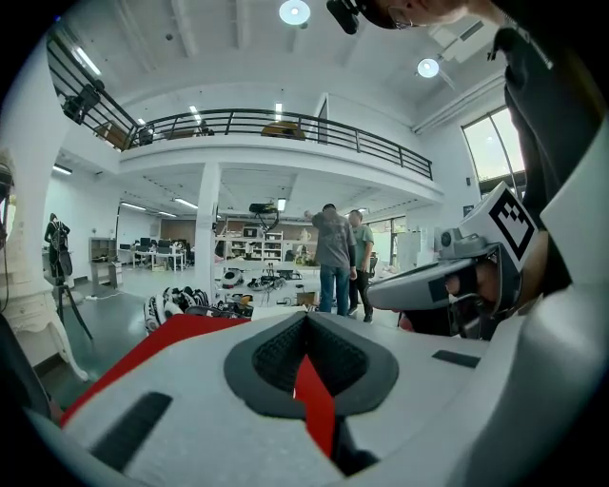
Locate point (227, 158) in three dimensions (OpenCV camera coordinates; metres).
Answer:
(-1.242, -1.356, 1.972)

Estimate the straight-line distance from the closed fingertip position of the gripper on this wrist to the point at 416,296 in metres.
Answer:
0.091

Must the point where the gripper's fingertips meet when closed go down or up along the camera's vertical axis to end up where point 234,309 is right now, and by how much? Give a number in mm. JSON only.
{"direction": "down", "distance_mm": 958}

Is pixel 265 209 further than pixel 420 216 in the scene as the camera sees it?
No

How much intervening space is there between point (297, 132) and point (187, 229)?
20.416 feet

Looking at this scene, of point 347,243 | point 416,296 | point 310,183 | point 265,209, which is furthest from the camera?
point 310,183

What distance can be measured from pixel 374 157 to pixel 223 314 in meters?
3.986

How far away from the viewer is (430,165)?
317.8 cm

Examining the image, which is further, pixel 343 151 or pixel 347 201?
pixel 347 201

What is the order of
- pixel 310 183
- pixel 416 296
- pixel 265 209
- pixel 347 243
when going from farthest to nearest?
pixel 310 183 > pixel 265 209 > pixel 347 243 > pixel 416 296

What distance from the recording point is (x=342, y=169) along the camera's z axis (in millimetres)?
2371

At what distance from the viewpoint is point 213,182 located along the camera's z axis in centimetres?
195.0

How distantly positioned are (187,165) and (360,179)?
3.119m

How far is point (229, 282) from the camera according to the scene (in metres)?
2.204

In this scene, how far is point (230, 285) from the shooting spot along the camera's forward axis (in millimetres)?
2190

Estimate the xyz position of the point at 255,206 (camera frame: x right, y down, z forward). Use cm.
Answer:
(-75.9, -54.1, 211.8)

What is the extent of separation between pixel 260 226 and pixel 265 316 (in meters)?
2.099

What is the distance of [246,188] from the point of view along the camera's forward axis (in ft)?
12.600

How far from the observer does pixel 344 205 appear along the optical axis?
497.2cm

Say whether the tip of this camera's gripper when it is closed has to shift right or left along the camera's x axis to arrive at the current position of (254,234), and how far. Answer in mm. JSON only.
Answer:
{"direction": "left", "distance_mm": 849}

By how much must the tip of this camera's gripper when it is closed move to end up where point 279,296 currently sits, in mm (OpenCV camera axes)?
(-423, 840, 2133)

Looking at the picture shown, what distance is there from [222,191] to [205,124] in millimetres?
2004

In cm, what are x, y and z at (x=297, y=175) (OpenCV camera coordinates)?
(-14.4, -131.6, 268.6)

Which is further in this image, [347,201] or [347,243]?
[347,201]

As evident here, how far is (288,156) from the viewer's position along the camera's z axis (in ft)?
7.112

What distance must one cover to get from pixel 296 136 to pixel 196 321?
304.8 centimetres

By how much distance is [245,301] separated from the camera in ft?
8.473
